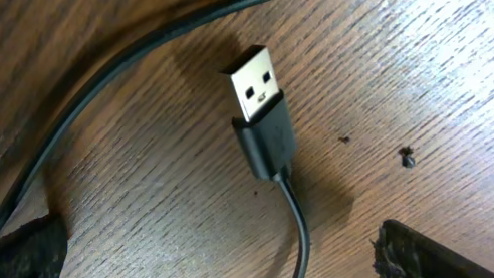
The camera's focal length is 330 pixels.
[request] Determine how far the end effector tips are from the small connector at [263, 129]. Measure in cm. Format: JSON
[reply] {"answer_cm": 4}
